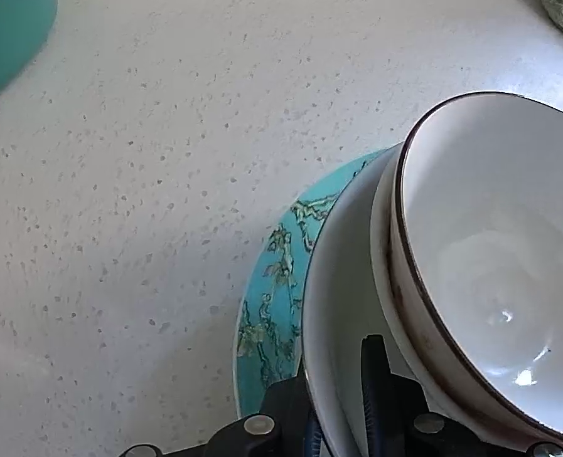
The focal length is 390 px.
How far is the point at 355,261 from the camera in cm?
10.5

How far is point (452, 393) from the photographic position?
8.5cm

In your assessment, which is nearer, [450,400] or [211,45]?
[450,400]

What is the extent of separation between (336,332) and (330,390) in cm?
1.5

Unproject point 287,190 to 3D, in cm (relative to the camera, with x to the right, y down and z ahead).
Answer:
(0.3, -2.2, 22.6)

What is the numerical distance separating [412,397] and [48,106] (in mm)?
285

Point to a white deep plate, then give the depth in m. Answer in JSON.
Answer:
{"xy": [336, 325], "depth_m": 0.097}

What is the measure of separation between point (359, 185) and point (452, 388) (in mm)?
63

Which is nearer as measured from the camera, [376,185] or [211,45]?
[376,185]

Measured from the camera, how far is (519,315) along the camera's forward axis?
0.139m

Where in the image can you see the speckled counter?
[135, 225]

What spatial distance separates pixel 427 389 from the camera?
0.089 m

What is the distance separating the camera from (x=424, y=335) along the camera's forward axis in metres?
0.089

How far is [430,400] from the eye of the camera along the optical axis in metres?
0.088

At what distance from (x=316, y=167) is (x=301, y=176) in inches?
0.47

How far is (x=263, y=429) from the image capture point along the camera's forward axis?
0.077 meters

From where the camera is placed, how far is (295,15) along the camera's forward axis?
0.305 metres

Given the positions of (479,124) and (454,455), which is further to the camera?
(479,124)

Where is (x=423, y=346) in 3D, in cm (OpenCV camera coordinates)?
(3.5, 3.0, 9.0)
